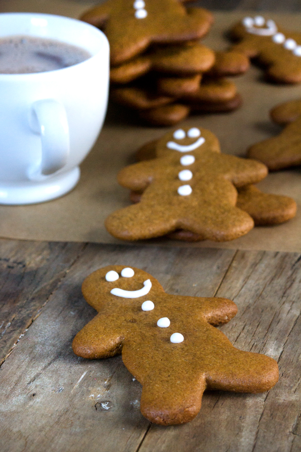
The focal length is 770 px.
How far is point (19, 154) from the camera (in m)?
0.410
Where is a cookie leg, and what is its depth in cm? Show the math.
Position in the image: (140, 221)
Endpoints: (104, 224), (176, 219)
Apparent size = √((176 − 104)² + (224 − 219)²) = 72 px
True size ≈ 3.7 cm
Depth = focal length × true size / apparent size = 770 × 3.7 / 72 = 39.6 cm
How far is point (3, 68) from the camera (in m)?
0.416
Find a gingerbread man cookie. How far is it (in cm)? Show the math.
Position in the image: (168, 342)
Endpoints: (83, 292), (263, 391)
Apparent size = √((263 − 83)² + (391 − 292)²) = 205 px
True size ≈ 8.7 cm
Depth = focal length × true size / apparent size = 770 × 8.7 / 205 = 32.7 cm
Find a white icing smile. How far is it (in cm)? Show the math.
Position in the image: (133, 292)
Endpoints: (112, 294), (151, 288)
Apparent size = √((151 − 112)² + (294 − 288)²) = 39 px
True size ≈ 1.8 cm
Depth = focal length × true size / apparent size = 770 × 1.8 / 39 = 35.5 cm
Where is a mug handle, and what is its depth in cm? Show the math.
Position in the image: (50, 136)
Endpoints: (48, 98), (51, 173)
Apparent size = √((51 − 48)² + (173 − 98)²) = 75 px
True size ≈ 3.8 cm
Depth = focal length × true size / apparent size = 770 × 3.8 / 75 = 39.0 cm
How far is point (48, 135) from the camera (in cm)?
38.6
